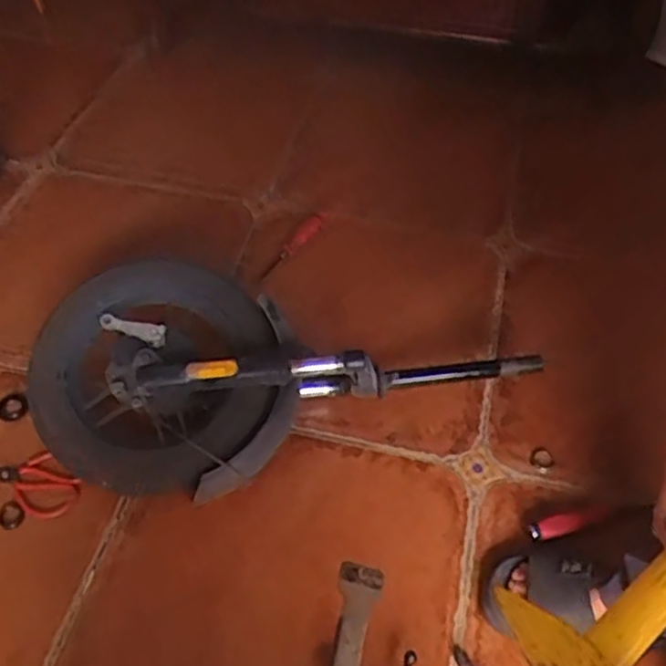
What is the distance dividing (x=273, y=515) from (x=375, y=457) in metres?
0.173

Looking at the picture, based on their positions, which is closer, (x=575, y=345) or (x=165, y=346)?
(x=165, y=346)

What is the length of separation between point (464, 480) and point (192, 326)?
1.535 ft

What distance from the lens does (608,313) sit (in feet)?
3.977

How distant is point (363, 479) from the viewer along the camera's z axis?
3.348ft

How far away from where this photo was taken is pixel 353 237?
4.201 feet

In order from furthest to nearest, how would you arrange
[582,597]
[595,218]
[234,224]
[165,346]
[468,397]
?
1. [595,218]
2. [234,224]
3. [468,397]
4. [165,346]
5. [582,597]

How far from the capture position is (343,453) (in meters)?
1.044

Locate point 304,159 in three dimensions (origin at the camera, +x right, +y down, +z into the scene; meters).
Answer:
(-0.056, -0.339, 1.357)

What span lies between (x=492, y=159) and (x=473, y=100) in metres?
0.132

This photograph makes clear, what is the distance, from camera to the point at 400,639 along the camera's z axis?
2.923ft

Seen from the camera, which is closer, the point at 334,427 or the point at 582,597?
the point at 582,597

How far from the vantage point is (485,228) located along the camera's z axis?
57.40 inches

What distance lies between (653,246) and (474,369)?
0.543 meters

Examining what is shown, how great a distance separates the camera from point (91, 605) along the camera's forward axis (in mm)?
906

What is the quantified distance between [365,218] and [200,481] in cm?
59.7

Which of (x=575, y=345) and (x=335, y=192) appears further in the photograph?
(x=335, y=192)

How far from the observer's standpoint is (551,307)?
1.214 meters

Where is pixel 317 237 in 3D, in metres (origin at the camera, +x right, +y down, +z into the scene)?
(-0.028, -0.175, 1.275)

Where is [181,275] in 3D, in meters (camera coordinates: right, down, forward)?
(-0.225, -0.086, 1.029)

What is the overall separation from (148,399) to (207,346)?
4.64 inches

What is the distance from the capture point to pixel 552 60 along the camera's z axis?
152.2cm

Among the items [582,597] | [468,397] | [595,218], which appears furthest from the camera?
[595,218]
